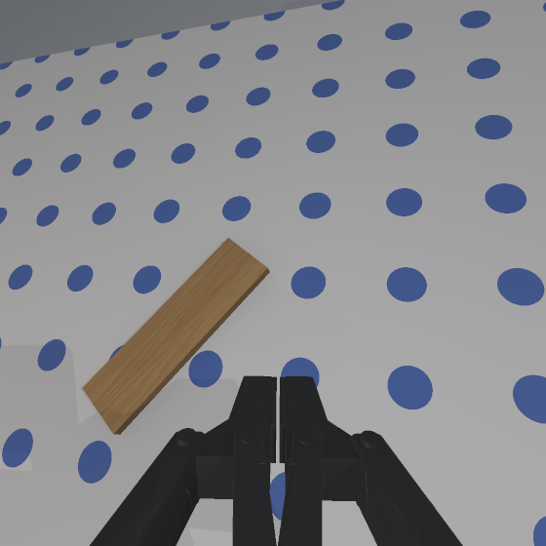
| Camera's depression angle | 61° |
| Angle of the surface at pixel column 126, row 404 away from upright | 90° |
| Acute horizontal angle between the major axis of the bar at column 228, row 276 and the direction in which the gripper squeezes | 47° |
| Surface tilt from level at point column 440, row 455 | 0° |
